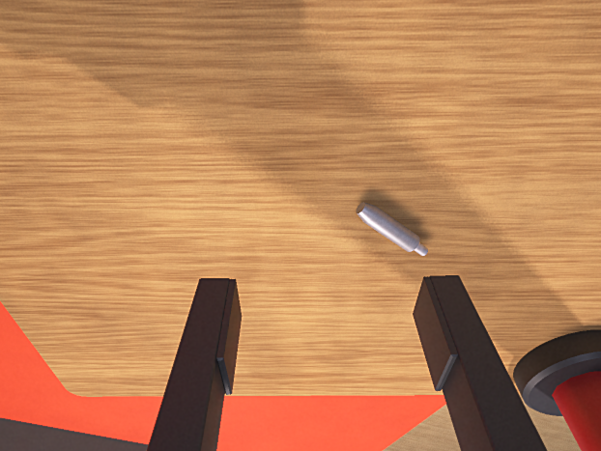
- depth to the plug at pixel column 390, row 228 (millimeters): 203
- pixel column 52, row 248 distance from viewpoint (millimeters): 228
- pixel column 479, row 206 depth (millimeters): 207
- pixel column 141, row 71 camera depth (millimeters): 165
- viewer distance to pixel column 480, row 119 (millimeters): 177
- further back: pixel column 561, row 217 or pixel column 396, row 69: pixel column 561, row 217
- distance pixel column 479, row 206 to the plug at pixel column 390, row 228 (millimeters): 51
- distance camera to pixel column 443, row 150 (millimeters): 186
